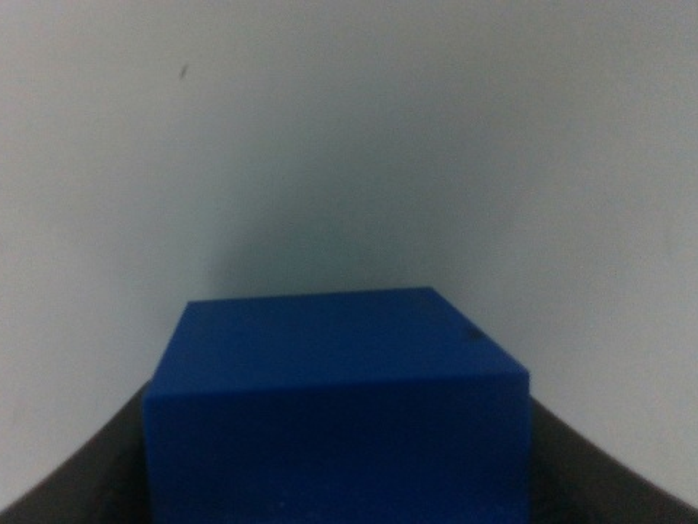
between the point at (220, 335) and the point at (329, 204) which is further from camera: The point at (329, 204).
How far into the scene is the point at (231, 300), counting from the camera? 13.8 cm.
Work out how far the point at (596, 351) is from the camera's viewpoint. 15.6 cm.
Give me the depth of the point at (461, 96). 13.9 cm.
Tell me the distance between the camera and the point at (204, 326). 12.1 cm.
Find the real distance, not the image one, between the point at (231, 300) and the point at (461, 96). 6.4 cm.
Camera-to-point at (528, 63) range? 13.9 cm.
